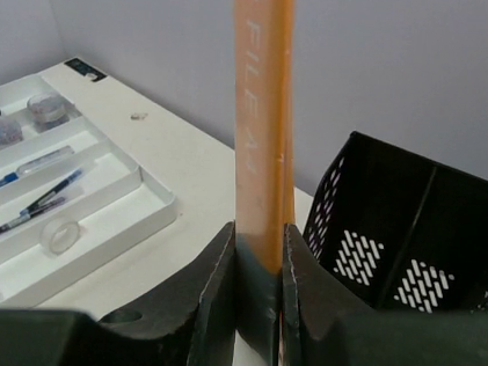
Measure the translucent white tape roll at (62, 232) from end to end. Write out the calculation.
Real size ≈ 5.0 cm
Edge pixels: (47, 249), (70, 220)
Size in the image = sqrt((70 - 47)^2 + (249 - 220)^2) = 37 px
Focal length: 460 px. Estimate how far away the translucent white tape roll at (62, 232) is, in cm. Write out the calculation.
Depth = focal length * real size / size in the image = 460 * 5.0 / 37 = 62.2 cm
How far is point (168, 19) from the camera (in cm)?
75.3
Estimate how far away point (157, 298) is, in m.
0.085
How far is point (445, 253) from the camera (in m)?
0.464
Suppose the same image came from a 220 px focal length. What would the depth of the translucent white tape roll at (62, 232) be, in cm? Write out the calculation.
Depth = focal length * real size / size in the image = 220 * 5.0 / 37 = 29.7 cm
